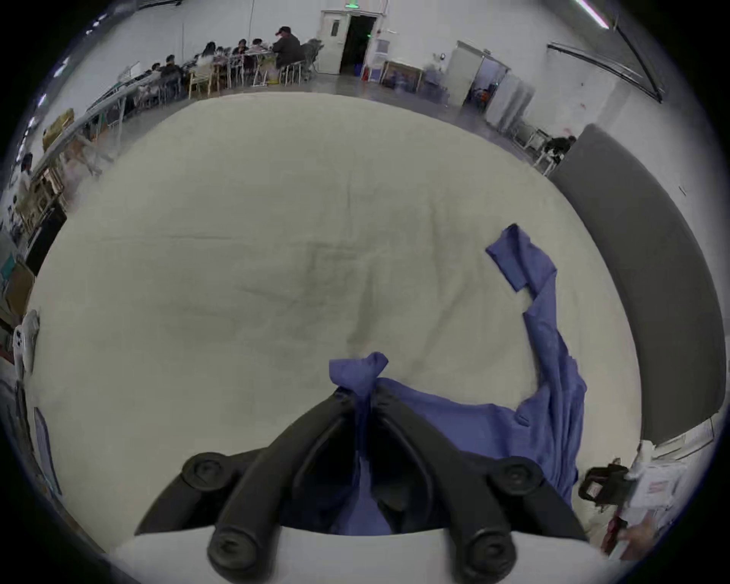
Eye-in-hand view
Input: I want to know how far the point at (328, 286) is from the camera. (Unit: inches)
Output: 8.8 in.
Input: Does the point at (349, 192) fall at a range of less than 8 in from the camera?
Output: Nope.
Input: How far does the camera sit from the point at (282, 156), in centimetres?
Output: 32.9 cm.
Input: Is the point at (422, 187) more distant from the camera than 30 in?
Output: Nope.
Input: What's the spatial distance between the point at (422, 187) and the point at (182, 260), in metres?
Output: 0.394 m.
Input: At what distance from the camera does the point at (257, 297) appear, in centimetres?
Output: 20.2 cm.
